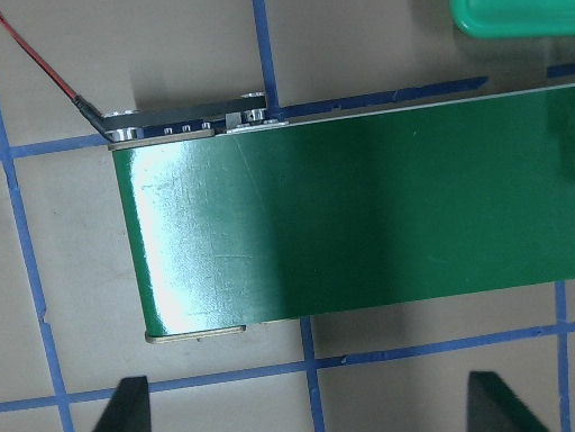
i need the depth for point (43, 216)
457 mm

Range to point (105, 431)?
116 mm

is the camera less than 1000 mm away from point (429, 30)
Yes

What's the camera's distance to point (138, 221)?
392 mm

